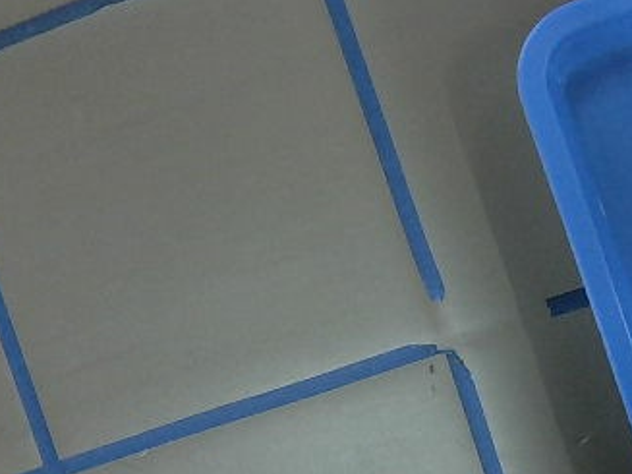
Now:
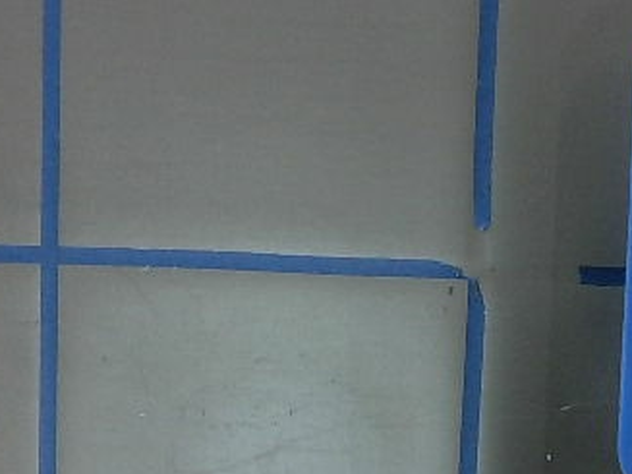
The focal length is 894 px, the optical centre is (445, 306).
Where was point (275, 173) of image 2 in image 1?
[228, 319]
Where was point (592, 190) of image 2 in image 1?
[528, 223]
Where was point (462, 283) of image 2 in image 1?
[440, 357]
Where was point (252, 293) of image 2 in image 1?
[248, 438]
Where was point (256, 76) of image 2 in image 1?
[178, 237]
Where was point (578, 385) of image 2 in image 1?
[587, 414]
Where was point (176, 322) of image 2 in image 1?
out of view
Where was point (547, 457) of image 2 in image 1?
out of view
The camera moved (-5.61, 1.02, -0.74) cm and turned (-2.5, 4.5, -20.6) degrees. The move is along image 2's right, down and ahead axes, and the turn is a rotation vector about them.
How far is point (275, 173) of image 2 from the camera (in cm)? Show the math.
In image 1: (228, 319)
Lens distortion: small
Corrected for the turn = (228, 319) rotated by (2.5, -4.5, 20.6) degrees = (170, 189)
Disparity in x = 170 - 275 = -105 px
Pixels from centre = 170 - 445 = -275 px
Depth = (focal length · move right - pixels from centre · move ahead) / disparity = (894 · (-5.61) - (-275) · (-0.74)) / (-105) = (-5015.34 - 203.5) / (-105) = -5218.84 / (-105) = 49.7 cm
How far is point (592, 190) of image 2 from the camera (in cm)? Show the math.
In image 1: (528, 223)
Lens distortion: small
Corrected for the turn = (528, 223) rotated by (2.5, -4.5, 20.6) degrees = (490, 207)
Disparity in x = 490 - 592 = -102 px
Pixels from centre = 490 - 445 = 45 px
Depth = (focal length · move right - pixels from centre · move ahead) / disparity = (894 · (-5.61) - 45 · (-0.74)) / (-102) = (-5015.34 - (-33.3)) / (-102) = -4982.04 / (-102) = 48.8 cm
